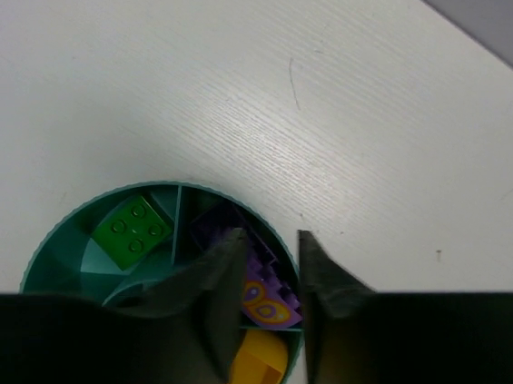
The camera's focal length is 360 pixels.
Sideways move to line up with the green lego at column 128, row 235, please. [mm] left: 94 mm
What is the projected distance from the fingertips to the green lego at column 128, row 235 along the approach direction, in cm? around 4.3 cm
